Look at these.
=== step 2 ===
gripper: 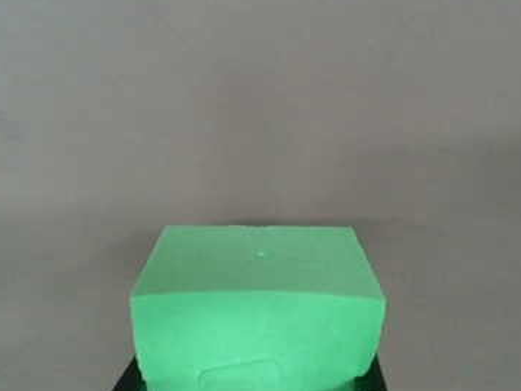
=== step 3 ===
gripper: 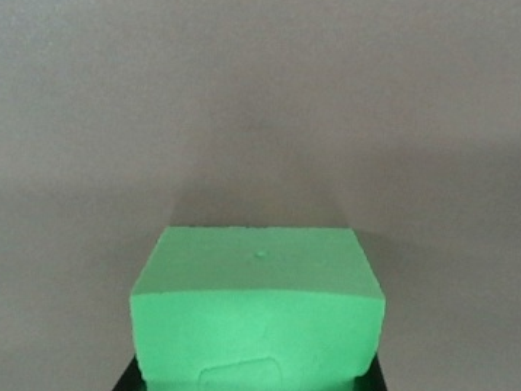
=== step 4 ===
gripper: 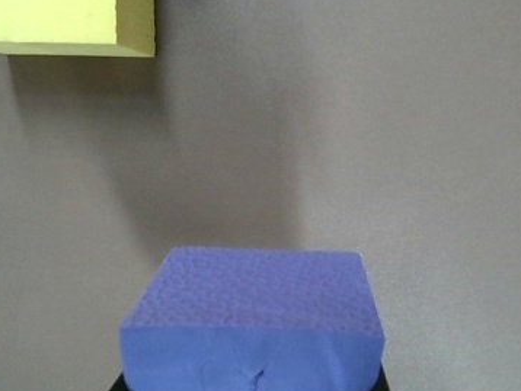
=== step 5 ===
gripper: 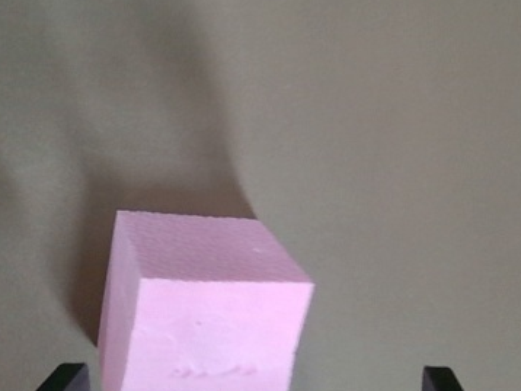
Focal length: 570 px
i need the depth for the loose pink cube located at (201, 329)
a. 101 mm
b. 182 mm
b.
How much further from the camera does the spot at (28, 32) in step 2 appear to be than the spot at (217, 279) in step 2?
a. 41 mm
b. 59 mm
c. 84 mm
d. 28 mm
b.
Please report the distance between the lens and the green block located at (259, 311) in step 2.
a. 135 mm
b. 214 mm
a.
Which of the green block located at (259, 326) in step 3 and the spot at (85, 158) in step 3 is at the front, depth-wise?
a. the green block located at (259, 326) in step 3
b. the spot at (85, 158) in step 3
a.
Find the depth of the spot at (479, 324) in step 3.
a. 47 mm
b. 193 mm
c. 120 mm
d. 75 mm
b.
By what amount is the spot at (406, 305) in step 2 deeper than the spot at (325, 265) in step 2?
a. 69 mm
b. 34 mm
a.
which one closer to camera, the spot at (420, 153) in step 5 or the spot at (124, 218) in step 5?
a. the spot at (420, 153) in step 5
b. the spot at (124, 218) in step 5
b.
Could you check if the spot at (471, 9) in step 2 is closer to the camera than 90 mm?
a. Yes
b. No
b.
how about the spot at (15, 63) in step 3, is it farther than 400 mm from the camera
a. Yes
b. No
b.
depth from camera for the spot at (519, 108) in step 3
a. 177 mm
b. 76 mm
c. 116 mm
a.
